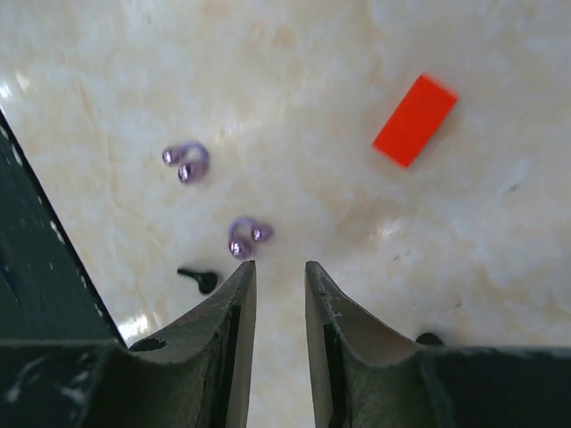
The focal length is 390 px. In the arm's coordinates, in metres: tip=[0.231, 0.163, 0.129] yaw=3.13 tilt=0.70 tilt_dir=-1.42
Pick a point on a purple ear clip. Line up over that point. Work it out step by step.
Purple ear clip: at (192, 169)
Where the gripper would land: (306, 217)
Error right in the image ≈ -0.075 m
Error up in the image ≈ 0.031 m
Image right, in the arm's axes = (cos(yaw), sin(yaw)) = (cos(3.13), sin(3.13)) = (-1.000, 0.012)
Image up, in the arm's axes = (-sin(yaw), cos(yaw)) = (-0.012, -1.000)
Move = error right × image right + error up × image up = -0.075 × (-1.000, 0.012) + 0.031 × (-0.012, -1.000) = (0.075, -0.032) m
Target = tip + move = (0.231, 0.163) + (0.075, -0.032) = (0.306, 0.131) m
Distance to move = √(0.075² + (-0.032)²) = 0.082 m
Lined up to begin with (within 0.02 m)? 0.082 ≥ 0.02, so no
